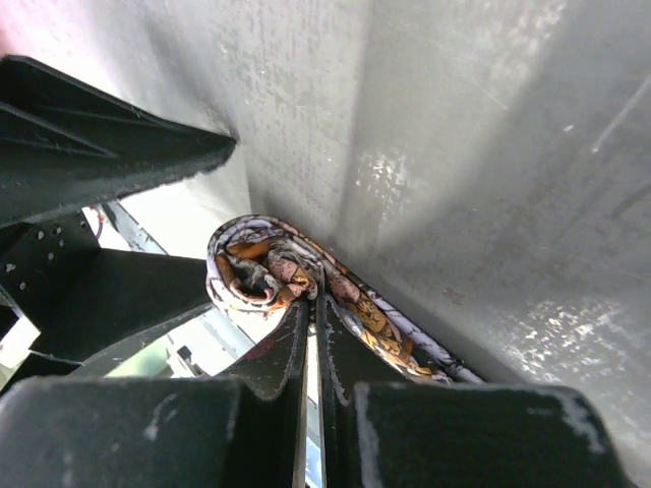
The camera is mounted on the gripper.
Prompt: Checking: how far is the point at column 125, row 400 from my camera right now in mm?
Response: 33 mm

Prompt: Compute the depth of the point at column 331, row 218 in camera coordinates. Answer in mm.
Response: 127 mm

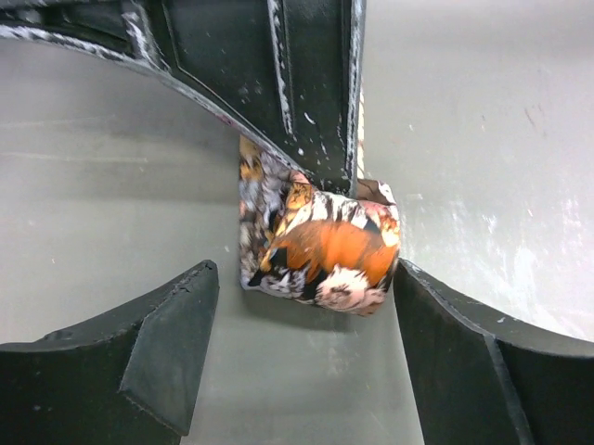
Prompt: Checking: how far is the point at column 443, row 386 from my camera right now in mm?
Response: 95 mm

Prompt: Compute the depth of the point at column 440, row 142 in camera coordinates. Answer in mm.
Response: 171 mm

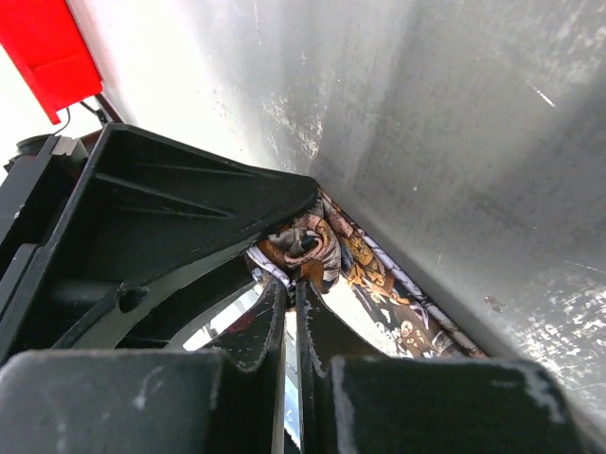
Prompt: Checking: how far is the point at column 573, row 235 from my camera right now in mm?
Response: 76 mm

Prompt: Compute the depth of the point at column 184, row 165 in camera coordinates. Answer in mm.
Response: 143 mm

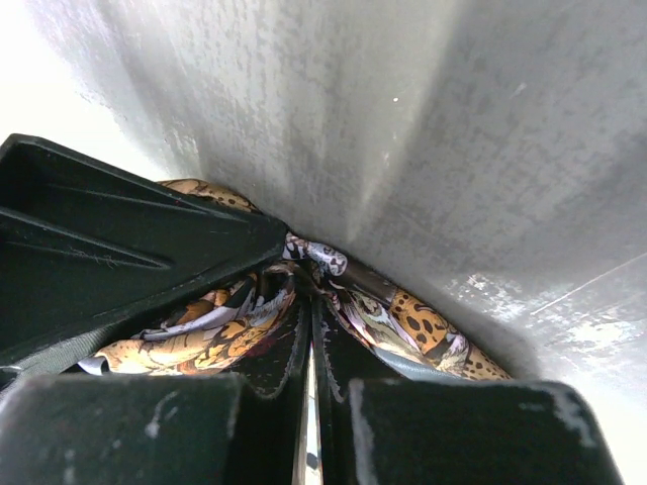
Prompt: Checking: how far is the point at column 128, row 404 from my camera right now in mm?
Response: 33 mm

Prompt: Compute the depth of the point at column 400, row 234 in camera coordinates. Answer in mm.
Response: 97 mm

